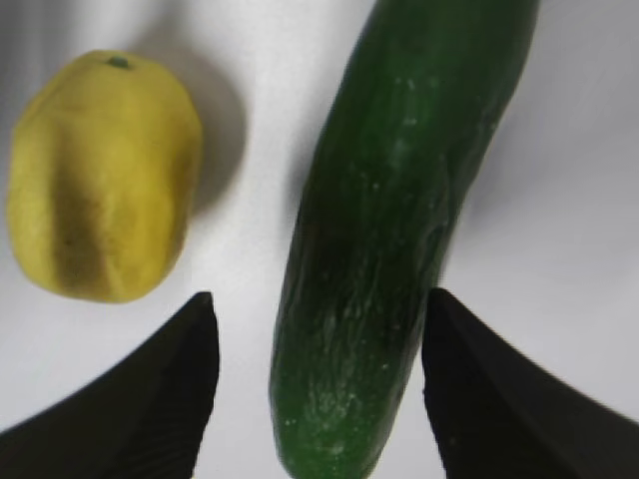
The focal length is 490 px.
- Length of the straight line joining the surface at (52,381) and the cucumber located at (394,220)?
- 17.5 centimeters
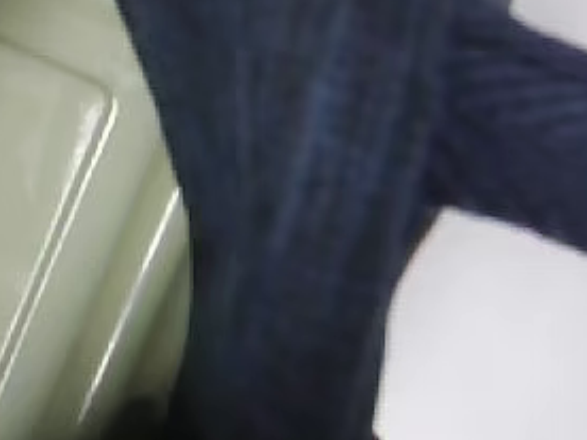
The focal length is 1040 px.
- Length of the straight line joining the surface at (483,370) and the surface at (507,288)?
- 2.3 centimeters
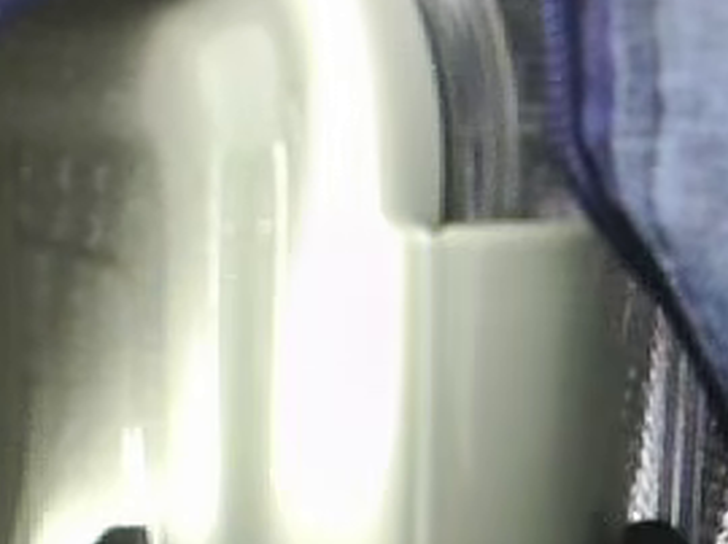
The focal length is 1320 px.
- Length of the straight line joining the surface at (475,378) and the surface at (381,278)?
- 1.0 centimeters
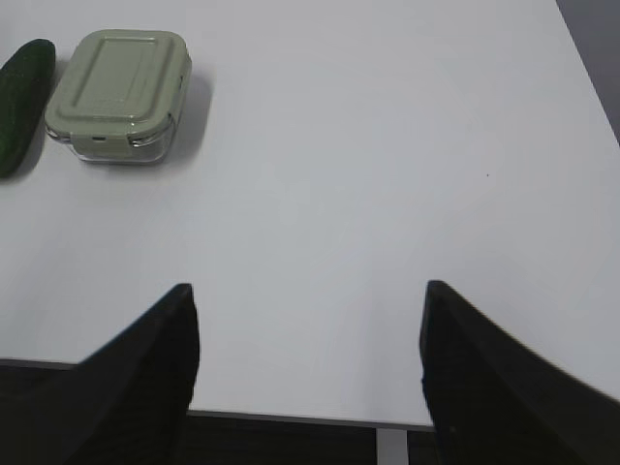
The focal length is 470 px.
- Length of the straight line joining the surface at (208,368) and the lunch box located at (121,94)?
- 24.4 centimeters
